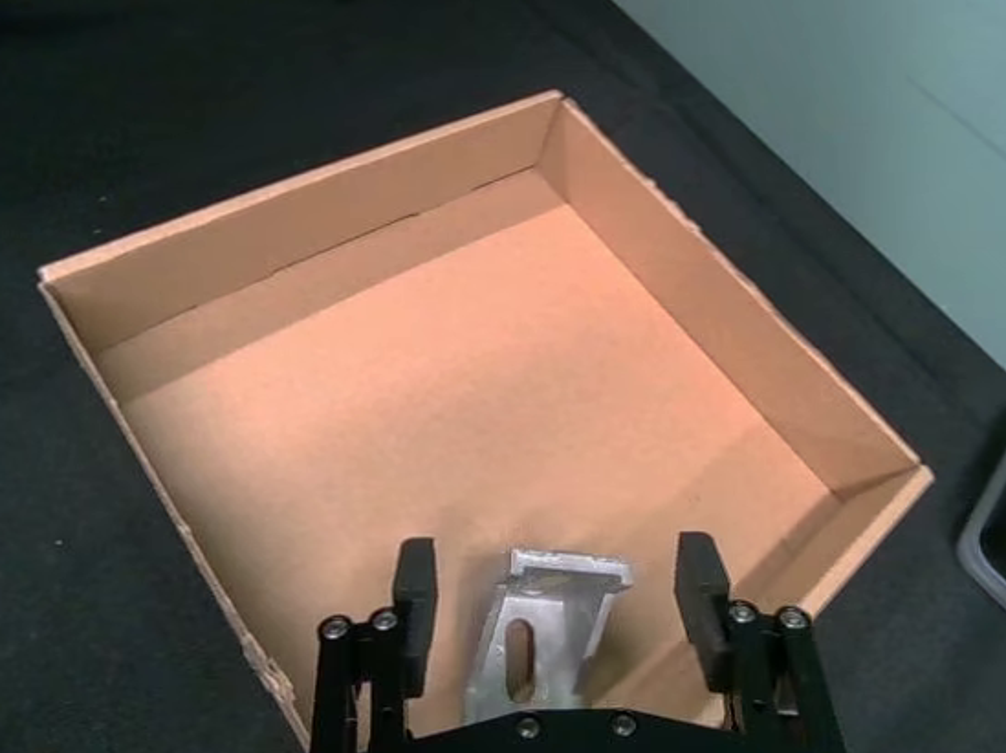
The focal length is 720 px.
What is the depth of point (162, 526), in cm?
20.7
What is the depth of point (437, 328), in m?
0.266
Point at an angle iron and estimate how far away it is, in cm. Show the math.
Location: (541, 640)
Opposite edges: (483, 622), (589, 657)
Size in pixels = √((589 − 483)² + (657 − 622)²) = 112 px
True size ≈ 3.2 cm
Depth = focal length × true size / size in pixels = 720 × 3.2 / 112 = 20.6 cm
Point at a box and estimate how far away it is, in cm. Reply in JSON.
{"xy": [312, 207], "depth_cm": 24.8}
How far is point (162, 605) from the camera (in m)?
0.196
